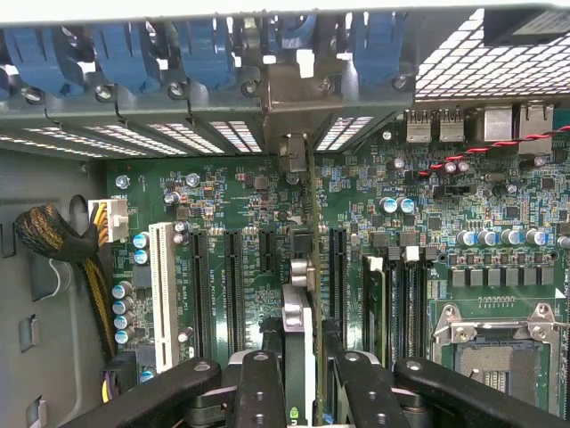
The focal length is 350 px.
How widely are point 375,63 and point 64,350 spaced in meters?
0.197

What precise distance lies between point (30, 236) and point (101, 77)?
0.277 feet

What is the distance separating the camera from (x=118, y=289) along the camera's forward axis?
20.8 cm

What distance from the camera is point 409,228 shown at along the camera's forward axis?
0.211 meters

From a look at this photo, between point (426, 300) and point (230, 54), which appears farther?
point (426, 300)

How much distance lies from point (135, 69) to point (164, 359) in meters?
0.172

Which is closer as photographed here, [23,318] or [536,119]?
[23,318]

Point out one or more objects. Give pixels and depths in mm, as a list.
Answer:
- gpu (303, 311): 132 mm
- motherboard (232, 205): 211 mm

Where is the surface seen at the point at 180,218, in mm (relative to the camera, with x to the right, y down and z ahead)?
(-62, 0, 210)

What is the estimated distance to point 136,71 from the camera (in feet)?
0.285

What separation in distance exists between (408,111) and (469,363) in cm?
15.6

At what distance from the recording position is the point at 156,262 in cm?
20.1

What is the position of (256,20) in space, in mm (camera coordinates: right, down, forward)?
(-7, -50, 87)

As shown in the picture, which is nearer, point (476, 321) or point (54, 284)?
point (54, 284)

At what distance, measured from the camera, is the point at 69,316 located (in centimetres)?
18.5

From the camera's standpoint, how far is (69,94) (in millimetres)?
96

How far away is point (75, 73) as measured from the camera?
3.61 inches

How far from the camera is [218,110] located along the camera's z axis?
3.92 inches
